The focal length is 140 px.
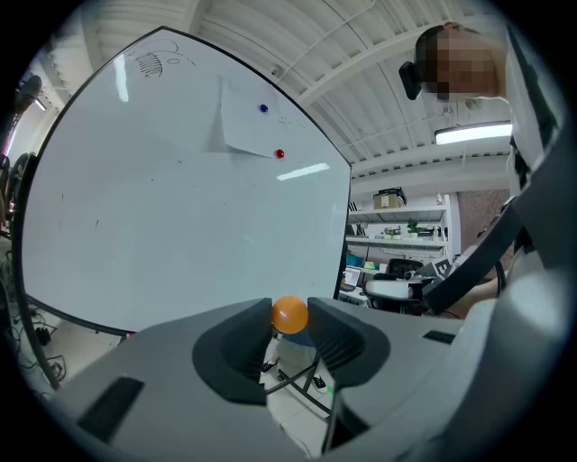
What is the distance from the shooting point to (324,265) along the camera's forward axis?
2.041 ft

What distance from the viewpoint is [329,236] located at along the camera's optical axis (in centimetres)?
64.7

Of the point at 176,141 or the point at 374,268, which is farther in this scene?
the point at 374,268

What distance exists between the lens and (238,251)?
34.8 centimetres

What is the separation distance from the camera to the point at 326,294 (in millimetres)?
655

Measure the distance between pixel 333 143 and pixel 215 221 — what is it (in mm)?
735

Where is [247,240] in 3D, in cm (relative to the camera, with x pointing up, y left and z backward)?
(-3.2, 11.3, -36.6)

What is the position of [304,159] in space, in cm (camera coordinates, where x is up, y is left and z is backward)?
(28.4, -6.4, -51.8)

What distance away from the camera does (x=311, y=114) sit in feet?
5.177

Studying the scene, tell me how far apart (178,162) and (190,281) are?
0.895ft

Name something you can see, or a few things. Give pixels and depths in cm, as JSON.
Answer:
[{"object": "red magnet", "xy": [280, 155], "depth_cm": 42.9}, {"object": "small round orange magnet", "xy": [290, 314], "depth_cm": 10.8}]

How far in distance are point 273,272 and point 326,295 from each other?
0.394m

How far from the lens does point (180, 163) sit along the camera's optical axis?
246mm

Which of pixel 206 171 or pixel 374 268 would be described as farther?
pixel 374 268

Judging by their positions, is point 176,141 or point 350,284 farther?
point 350,284

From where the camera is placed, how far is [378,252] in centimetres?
321.4

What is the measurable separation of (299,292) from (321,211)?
0.356 metres

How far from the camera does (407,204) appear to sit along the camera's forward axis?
2.141 meters
